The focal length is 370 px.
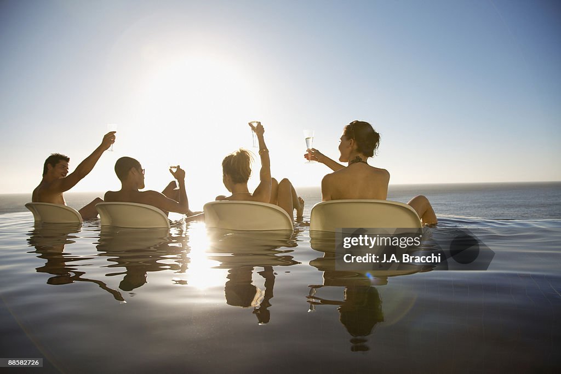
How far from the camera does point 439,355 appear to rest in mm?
1500

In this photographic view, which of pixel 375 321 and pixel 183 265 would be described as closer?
pixel 375 321

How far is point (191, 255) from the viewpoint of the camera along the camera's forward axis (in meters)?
4.03

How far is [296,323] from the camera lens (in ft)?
6.21

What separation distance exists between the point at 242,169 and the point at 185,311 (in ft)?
12.7

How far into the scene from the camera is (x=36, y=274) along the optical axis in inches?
126

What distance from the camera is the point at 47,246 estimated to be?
503 cm

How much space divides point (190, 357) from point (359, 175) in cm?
370

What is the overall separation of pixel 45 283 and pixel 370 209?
3.14 metres

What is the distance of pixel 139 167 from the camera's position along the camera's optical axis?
22.5ft

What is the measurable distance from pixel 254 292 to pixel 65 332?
1.12m

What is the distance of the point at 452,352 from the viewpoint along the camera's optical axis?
5.02 feet

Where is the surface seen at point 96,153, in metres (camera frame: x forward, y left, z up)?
(6.53, 3.29, 0.60)

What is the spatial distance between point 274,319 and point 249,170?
4.05m

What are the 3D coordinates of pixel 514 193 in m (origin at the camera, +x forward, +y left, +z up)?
(62.22, -39.91, -1.03)

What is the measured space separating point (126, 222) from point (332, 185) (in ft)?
12.5

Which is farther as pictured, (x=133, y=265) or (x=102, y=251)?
(x=102, y=251)

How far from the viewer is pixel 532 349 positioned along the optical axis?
1554 millimetres

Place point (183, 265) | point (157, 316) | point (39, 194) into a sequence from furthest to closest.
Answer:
point (39, 194)
point (183, 265)
point (157, 316)

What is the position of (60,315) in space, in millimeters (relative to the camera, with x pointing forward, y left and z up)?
(2068, 1246, -726)

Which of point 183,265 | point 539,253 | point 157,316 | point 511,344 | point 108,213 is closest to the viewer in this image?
point 511,344

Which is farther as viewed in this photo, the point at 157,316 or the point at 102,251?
the point at 102,251

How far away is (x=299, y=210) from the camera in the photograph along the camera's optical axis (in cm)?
841
